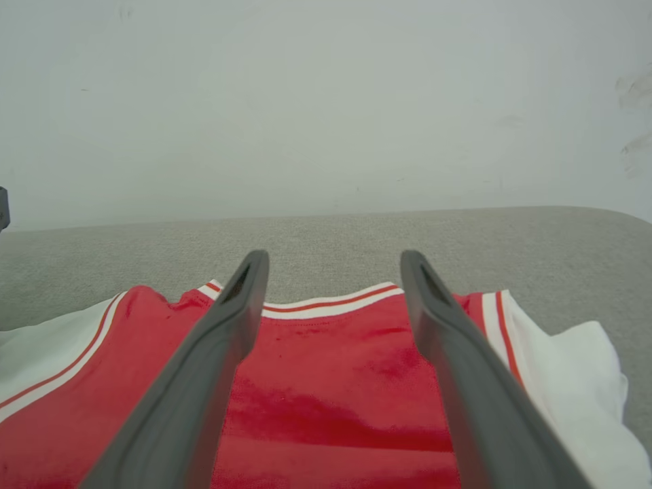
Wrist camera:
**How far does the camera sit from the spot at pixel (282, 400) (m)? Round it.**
approximately 0.18 metres

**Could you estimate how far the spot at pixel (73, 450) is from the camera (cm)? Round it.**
approximately 16 centimetres

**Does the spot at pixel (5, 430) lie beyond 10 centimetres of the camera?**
yes

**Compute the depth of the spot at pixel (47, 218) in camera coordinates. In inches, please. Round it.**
approximately 25 inches

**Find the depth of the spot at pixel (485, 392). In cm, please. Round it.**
approximately 6 centimetres

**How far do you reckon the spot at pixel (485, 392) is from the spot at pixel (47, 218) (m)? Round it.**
approximately 0.81 metres

